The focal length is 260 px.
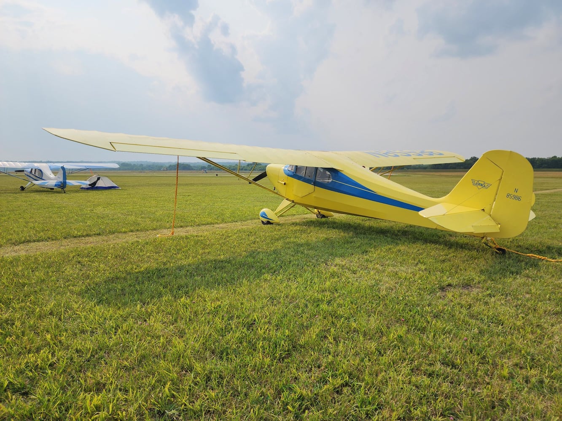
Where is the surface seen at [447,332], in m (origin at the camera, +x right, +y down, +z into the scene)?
(1.71, 1.25, 2.72)

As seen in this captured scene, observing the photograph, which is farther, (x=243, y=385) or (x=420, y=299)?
(x=420, y=299)

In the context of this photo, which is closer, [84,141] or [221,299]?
[221,299]

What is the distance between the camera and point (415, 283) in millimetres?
3846

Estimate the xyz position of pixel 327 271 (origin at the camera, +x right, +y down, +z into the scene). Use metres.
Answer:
(0.77, 1.00, 4.35)

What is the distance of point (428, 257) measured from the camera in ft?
16.5

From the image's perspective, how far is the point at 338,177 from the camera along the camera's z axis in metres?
6.81

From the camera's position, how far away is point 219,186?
92.2 ft

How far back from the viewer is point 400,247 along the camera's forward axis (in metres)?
5.70

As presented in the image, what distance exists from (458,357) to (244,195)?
1669cm

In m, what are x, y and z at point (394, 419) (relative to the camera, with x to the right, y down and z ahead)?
(0.76, 1.40, 1.77)

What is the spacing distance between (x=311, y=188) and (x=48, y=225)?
7826mm

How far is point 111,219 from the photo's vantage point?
889 centimetres

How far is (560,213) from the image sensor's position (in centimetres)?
1054

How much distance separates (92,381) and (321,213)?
318 inches

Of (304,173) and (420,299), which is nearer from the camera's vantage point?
(420,299)

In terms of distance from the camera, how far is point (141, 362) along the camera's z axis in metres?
2.30

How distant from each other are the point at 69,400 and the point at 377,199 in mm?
5796

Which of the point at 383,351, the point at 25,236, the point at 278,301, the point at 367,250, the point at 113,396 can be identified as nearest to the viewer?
the point at 113,396

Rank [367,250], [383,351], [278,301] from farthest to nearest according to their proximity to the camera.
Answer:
[367,250] → [278,301] → [383,351]

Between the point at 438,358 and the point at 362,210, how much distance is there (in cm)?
432

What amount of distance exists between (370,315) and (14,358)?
341cm

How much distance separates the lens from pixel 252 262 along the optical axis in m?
4.80
